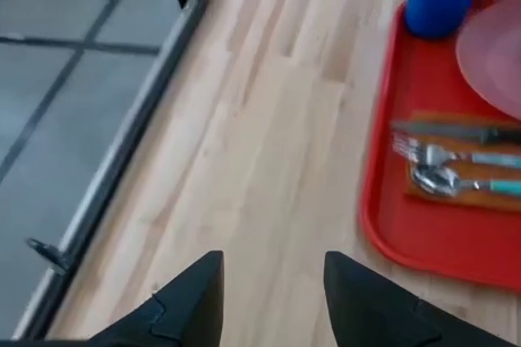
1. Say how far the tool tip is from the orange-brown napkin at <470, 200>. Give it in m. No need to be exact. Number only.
0.39
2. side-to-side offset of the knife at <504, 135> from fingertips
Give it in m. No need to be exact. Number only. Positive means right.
+0.29
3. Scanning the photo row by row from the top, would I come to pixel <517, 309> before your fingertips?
no
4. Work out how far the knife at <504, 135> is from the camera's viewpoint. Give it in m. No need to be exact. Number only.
0.43
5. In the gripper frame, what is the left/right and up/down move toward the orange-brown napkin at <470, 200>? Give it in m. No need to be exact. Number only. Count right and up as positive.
[+0.24, -0.08]
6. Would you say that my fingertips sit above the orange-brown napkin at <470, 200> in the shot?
no
